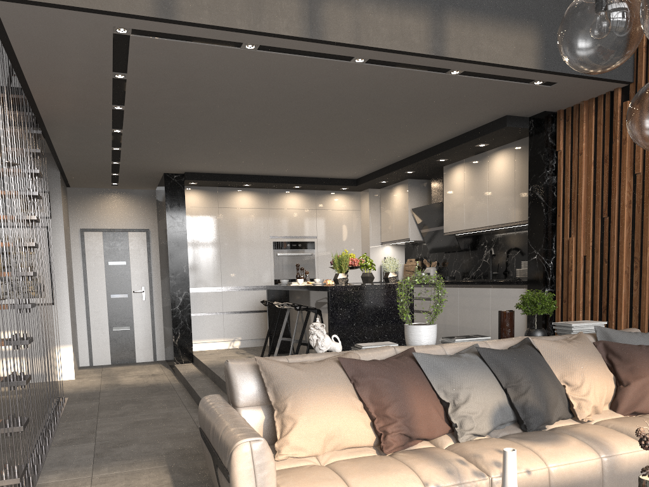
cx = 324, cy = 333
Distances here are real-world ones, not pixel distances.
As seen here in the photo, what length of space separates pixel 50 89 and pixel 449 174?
14.4ft

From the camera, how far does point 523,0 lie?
3.81 metres

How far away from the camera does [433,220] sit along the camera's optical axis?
7.24m

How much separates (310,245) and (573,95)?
4512 mm

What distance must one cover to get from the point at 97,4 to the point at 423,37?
1947 mm

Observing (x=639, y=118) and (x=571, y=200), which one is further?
(x=571, y=200)

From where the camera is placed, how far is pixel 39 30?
310 centimetres

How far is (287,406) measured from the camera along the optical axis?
8.74 ft

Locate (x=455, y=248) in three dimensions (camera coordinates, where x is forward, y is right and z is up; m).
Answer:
(7.14, 1.68, 1.09)

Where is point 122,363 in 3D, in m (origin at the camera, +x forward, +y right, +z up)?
(8.55, -3.11, -0.46)

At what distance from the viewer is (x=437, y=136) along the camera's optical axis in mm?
5695

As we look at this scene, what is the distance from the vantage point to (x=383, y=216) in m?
8.34

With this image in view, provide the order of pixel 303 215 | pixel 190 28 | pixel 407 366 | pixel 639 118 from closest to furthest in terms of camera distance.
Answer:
pixel 639 118 < pixel 407 366 < pixel 190 28 < pixel 303 215

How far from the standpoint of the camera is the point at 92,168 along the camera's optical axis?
6859 millimetres

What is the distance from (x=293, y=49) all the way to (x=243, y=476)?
2.67 metres

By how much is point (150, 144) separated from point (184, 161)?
0.85 meters

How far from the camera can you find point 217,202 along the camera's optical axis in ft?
25.7

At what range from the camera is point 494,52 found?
3.76 m

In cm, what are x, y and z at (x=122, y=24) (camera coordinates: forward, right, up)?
(306, -111, 170)

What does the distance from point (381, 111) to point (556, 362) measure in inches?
108

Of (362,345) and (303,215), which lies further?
(303,215)

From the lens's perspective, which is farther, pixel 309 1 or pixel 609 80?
pixel 609 80

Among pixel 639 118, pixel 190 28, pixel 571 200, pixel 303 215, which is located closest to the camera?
pixel 639 118
